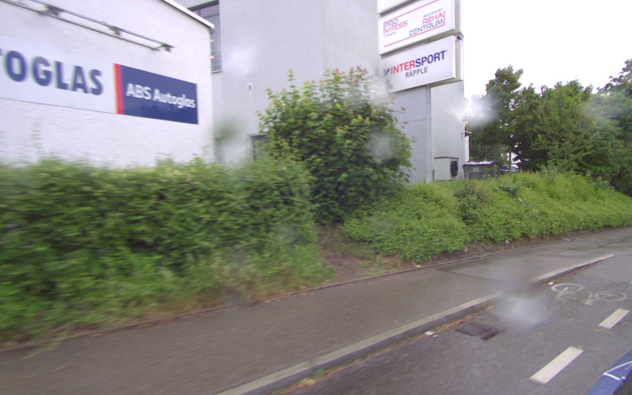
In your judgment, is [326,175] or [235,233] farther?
[326,175]

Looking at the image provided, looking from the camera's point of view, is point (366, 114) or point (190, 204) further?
point (366, 114)

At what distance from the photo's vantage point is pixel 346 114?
27.2ft

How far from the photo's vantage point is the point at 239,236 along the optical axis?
5.36 metres

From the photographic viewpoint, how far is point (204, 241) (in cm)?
488

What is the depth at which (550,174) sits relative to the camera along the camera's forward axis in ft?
48.2

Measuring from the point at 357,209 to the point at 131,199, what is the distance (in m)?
4.77

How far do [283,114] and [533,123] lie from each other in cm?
1878

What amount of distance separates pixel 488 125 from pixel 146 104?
64.4ft

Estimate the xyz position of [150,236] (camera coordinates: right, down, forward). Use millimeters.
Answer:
(-2035, 462, 4556)

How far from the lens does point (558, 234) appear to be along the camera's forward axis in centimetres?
1185

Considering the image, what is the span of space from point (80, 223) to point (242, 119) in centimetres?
1261

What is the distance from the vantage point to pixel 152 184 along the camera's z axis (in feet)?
14.8

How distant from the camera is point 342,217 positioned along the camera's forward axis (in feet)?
26.4

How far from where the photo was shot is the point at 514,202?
36.3ft

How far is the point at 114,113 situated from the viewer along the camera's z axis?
7.62 metres

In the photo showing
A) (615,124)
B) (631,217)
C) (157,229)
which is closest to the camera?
(157,229)

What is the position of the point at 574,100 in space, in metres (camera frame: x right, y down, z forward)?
(13.63, -4.90, 19.13)

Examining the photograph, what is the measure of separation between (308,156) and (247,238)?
10.2ft

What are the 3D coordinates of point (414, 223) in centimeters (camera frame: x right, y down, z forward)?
(202, 52, 754)

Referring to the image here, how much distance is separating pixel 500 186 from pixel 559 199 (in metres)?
3.14

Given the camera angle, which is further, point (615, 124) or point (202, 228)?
point (615, 124)

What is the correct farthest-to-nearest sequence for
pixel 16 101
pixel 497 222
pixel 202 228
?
1. pixel 497 222
2. pixel 16 101
3. pixel 202 228
